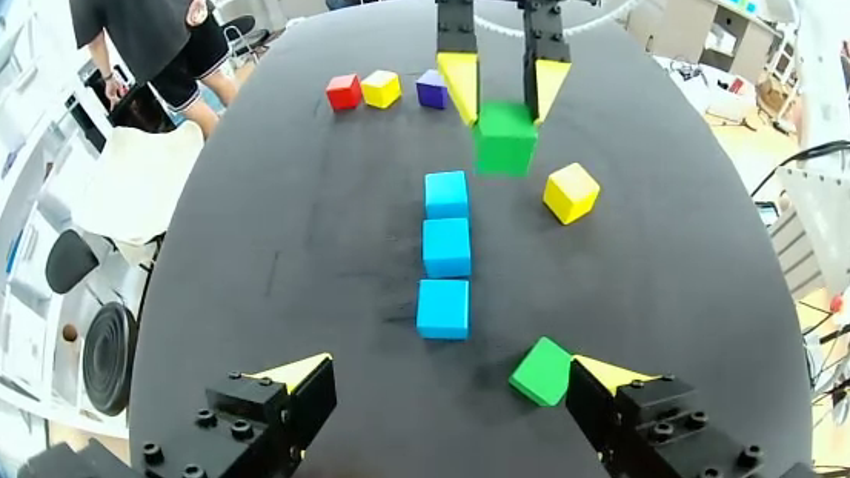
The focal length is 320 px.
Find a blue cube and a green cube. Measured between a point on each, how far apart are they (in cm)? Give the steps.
Blue cube: at (443, 300), depth ≈ 19.1 cm
Green cube: at (538, 377), depth ≈ 16.4 cm
Difference in the image plane ≈ 6.7 cm
Depth difference = 19.1 − 16.4 = 2.7 cm
Straight-line distance = √(difference in the image plane² + depth difference²) = √(6.7² + 2.7²) = 7.2 cm
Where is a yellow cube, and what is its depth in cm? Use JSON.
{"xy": [574, 189], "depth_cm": 22.4}
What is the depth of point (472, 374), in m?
0.196
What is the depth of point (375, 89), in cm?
31.3
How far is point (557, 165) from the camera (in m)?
0.278
